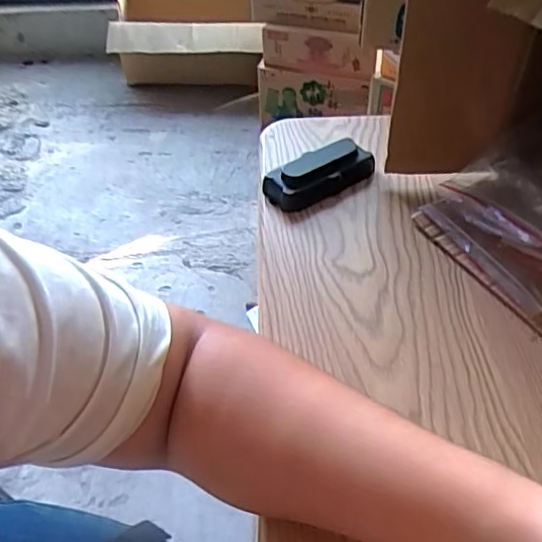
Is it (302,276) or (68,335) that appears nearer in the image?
(68,335)

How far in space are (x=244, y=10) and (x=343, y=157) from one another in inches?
64.01

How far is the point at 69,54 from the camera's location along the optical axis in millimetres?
2495

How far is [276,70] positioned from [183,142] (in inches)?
15.88

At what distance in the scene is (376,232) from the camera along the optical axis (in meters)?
0.503

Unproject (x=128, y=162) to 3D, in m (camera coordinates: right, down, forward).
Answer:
(-0.478, -0.366, 1.899)

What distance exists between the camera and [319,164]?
53.6 centimetres

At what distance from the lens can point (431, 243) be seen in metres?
0.490

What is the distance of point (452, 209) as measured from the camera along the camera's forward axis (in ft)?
1.637

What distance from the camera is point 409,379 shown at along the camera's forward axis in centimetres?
39.8

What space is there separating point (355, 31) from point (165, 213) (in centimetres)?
76.2

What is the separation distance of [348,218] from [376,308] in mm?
104

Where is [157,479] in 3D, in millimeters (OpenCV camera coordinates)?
(-222, 408, 1102)

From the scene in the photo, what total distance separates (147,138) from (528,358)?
1776 mm

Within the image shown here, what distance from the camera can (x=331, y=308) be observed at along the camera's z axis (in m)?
0.447

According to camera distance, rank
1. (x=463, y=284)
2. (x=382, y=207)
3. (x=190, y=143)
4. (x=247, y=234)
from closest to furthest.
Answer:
(x=463, y=284) < (x=382, y=207) < (x=247, y=234) < (x=190, y=143)

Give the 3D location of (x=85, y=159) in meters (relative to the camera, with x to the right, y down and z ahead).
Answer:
(-0.650, -0.391, 1.976)

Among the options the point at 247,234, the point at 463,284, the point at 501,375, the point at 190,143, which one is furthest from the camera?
the point at 190,143

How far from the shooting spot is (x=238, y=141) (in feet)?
6.306

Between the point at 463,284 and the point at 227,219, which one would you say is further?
the point at 227,219

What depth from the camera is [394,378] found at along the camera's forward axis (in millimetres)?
401

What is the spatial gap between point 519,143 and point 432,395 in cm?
25.1
